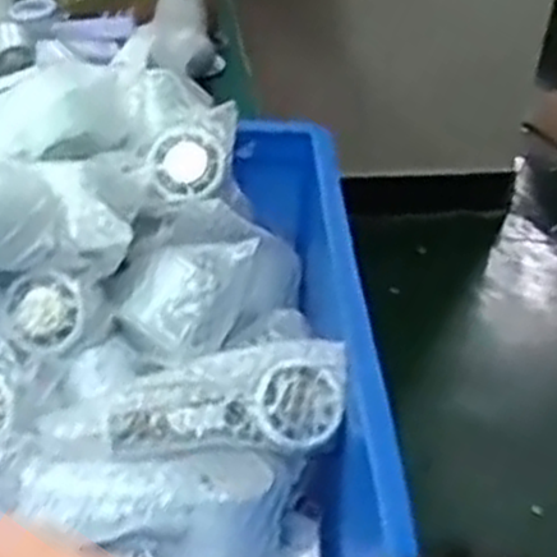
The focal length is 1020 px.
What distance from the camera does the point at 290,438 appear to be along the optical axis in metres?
0.641

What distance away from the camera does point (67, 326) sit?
65.5 centimetres

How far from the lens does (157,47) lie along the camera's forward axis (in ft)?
3.741

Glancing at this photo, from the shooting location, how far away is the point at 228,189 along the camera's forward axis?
2.519ft

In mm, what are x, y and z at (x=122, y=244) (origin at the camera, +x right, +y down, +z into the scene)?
(-103, -22, 661)

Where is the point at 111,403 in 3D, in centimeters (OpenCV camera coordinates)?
(-10.2, 7.6, 61.8)

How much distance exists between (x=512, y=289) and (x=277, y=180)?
4.705ft

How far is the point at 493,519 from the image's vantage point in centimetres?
165.0

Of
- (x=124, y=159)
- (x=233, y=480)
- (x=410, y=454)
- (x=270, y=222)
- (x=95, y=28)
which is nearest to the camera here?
(x=233, y=480)

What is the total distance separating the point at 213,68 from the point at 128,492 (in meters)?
0.770

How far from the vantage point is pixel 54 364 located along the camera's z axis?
0.660m

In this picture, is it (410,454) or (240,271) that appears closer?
(240,271)

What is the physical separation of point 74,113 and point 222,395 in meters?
0.246

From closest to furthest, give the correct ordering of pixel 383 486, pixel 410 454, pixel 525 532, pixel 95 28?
1. pixel 383 486
2. pixel 95 28
3. pixel 525 532
4. pixel 410 454

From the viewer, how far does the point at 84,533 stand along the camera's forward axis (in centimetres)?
57.6

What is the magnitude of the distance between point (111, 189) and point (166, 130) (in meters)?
0.067

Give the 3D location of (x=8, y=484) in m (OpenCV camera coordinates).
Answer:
(-0.154, 0.117, 0.575)

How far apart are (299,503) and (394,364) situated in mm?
1522

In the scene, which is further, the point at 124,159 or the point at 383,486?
the point at 124,159

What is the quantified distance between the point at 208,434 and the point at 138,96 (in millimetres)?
265

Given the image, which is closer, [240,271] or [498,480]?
[240,271]

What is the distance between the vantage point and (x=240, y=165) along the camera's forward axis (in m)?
0.843

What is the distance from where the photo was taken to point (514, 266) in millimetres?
2222
